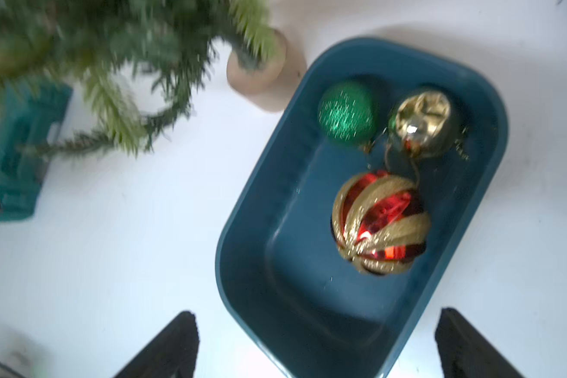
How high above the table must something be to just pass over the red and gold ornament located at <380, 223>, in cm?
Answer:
approx. 6.8 centimetres
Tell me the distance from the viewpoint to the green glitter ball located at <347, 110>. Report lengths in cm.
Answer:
approx. 25.4 centimetres
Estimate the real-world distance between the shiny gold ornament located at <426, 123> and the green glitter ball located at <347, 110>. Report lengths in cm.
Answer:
approx. 6.7 centimetres
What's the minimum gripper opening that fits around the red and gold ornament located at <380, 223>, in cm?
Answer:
approx. 7.3 centimetres
